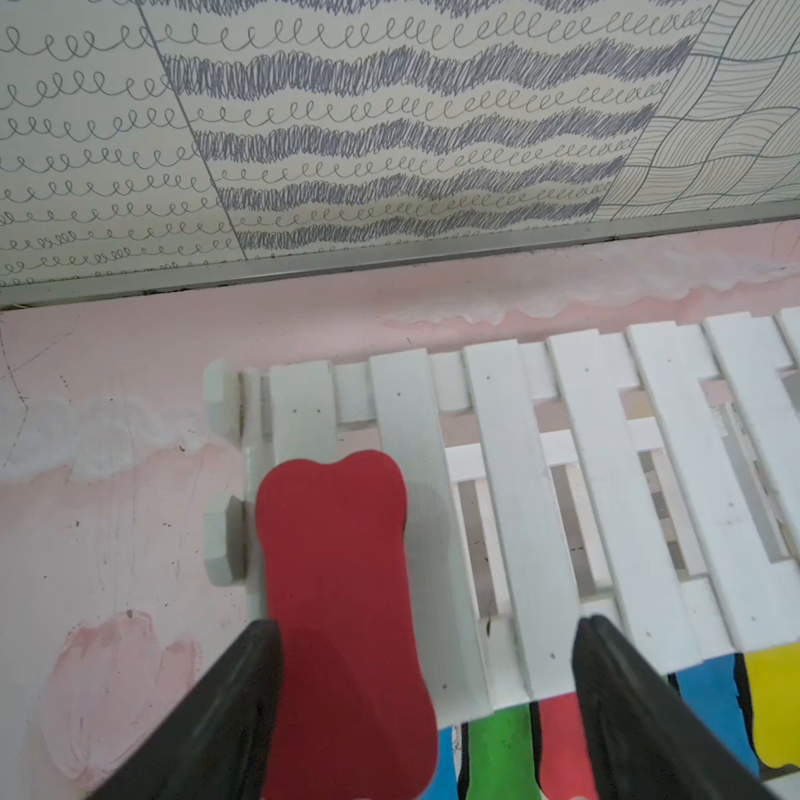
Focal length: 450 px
Hey, is the hand aimed at the red-topped bone-shaped whiteboard eraser at x=337, y=588 to within about 36 mm? -> Yes
How far away does the red-topped bone-shaped whiteboard eraser at x=337, y=588 sit from the point where this was shot? Give it in mm. A rough figure will do. -> 103 mm
